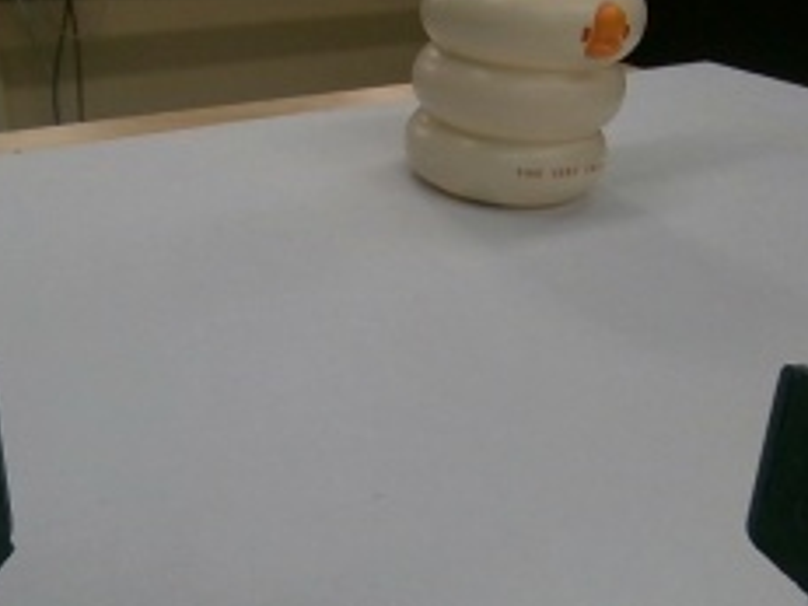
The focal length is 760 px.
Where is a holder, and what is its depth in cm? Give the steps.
Location: (519, 82)
Edges: (412, 63), (622, 104)
Apparent size = √((622 - 412)² + (104 - 63)²) = 214 px
Actual size ≈ 10.0 cm
Distance = focal length · actual size / apparent size = 760 · 10.0 / 214 = 35.5 cm
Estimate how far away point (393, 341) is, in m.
0.272
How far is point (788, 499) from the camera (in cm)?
9.3
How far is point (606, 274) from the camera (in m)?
0.322
